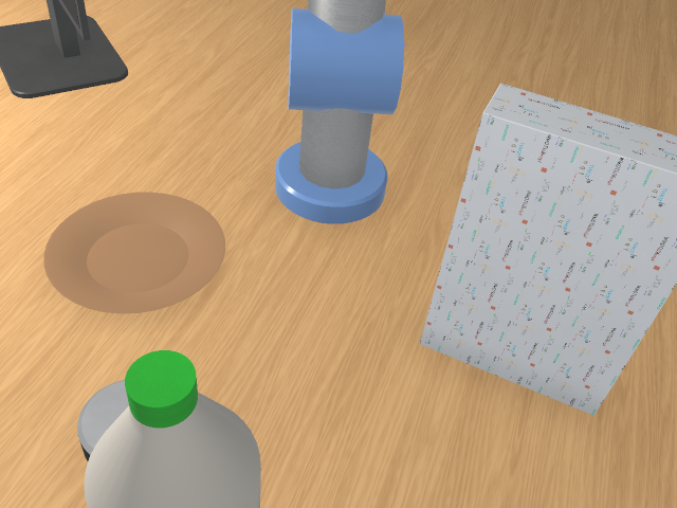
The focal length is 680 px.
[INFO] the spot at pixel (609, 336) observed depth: 0.608 metres.
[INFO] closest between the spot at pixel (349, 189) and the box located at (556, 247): The box located at (556, 247).
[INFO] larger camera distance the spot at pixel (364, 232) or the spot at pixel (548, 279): The spot at pixel (364, 232).
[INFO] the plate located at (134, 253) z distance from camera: 0.777 metres.
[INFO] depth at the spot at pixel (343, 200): 0.829 metres.
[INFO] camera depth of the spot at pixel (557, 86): 1.153 metres.
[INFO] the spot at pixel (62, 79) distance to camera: 1.012 metres.
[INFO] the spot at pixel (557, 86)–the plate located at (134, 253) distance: 0.762 metres.
